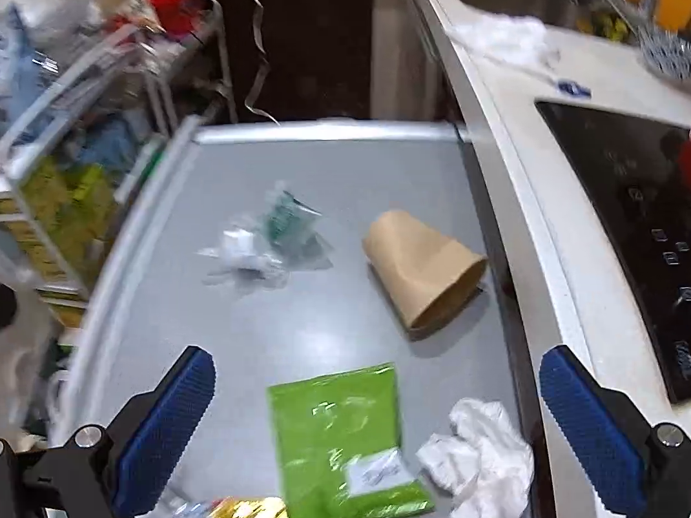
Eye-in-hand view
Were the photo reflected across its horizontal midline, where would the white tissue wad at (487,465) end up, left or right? Right
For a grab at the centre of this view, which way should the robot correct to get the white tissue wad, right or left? Right
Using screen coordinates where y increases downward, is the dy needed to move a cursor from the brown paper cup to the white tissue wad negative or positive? Positive
